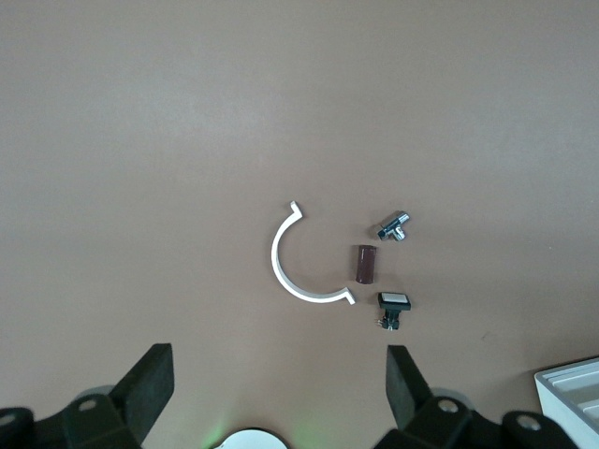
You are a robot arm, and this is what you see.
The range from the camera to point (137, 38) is 57.4 cm.
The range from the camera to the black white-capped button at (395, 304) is 60.0 cm.
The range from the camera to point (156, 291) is 65.0 cm.
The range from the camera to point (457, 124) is 57.4 cm.
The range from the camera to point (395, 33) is 55.4 cm.
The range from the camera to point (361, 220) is 60.9 cm.
